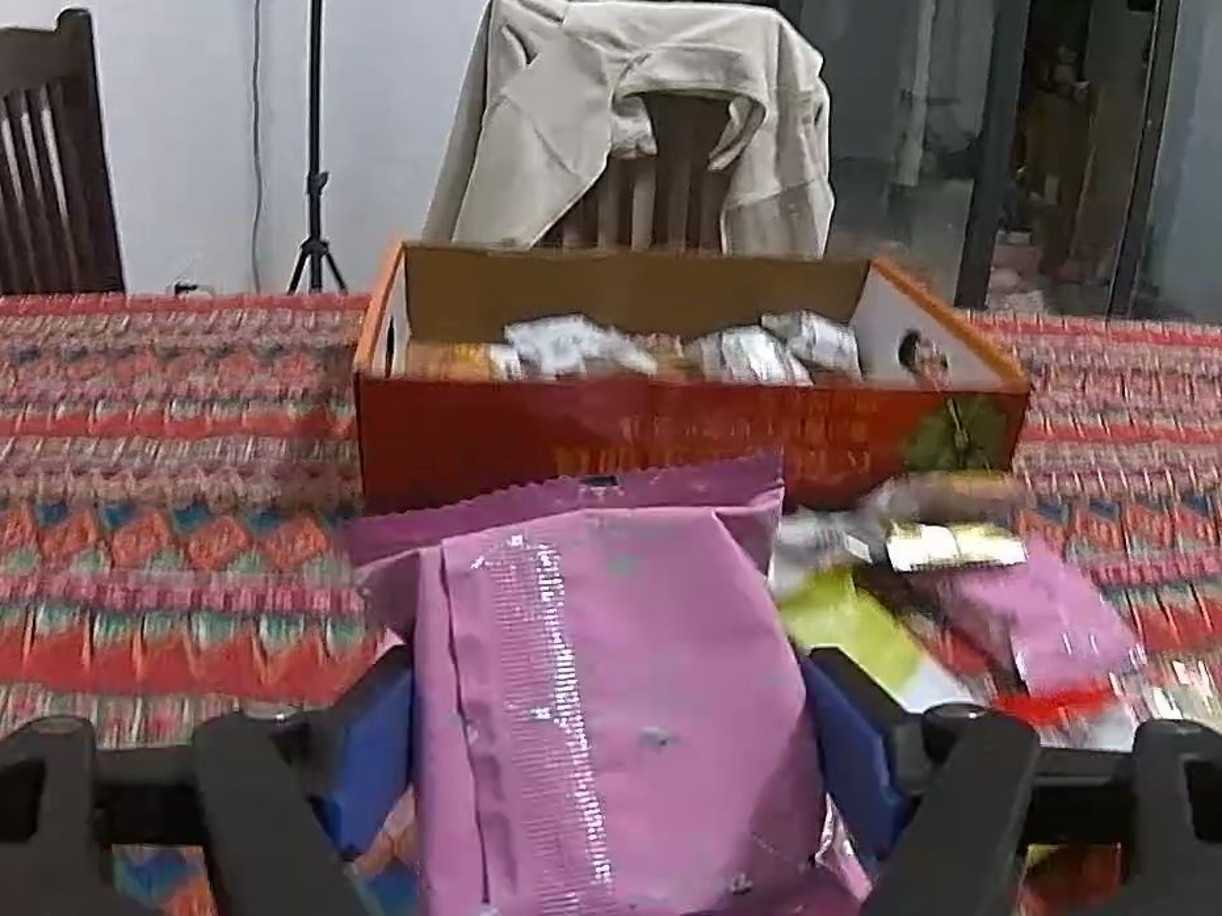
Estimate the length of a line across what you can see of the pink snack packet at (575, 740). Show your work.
Real span ≈ 5.3 cm
Endpoints: (416, 774), (803, 693)
Span in the image = √((803 - 416)² + (774 - 693)²) = 395 px
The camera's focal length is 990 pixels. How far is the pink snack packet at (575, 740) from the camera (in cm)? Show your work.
Distance from the camera = focal length · real span / span in the image = 990 · 5.3 / 395 = 13.3 cm
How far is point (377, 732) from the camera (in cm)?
11.2
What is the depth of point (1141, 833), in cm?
7.1
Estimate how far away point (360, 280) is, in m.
1.849
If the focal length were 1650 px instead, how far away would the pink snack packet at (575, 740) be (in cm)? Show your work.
Distance from the camera = focal length · real span / span in the image = 1650 · 5.3 / 395 = 22.1 cm
